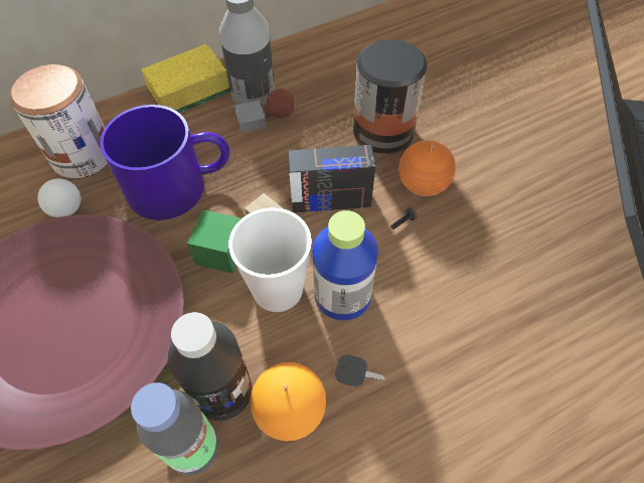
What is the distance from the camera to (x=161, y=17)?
3.079ft

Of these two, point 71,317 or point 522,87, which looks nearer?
point 71,317

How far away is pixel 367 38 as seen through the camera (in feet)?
2.545

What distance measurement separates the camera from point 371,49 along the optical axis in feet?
1.959

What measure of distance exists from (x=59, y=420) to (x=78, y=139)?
29.2 centimetres

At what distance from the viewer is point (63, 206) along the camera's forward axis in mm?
590

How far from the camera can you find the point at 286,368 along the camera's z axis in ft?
1.531

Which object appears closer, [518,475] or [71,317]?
[518,475]

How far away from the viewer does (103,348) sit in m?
0.530

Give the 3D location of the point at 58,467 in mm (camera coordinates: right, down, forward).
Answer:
(-227, 194, 477)

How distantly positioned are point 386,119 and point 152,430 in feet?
1.306

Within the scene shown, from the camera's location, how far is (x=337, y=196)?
59.9 cm

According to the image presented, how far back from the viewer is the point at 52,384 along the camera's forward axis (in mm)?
512

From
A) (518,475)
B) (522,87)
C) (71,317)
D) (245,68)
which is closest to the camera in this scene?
(518,475)

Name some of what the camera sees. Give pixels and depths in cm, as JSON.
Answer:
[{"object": "can", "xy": [60, 119], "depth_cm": 56.8}, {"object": "bottle", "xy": [247, 52], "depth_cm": 63.5}]

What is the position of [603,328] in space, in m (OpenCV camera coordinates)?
(0.272, 0.084, 0.543)

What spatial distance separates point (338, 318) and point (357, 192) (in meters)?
0.139

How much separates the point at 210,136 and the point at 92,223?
0.159 metres
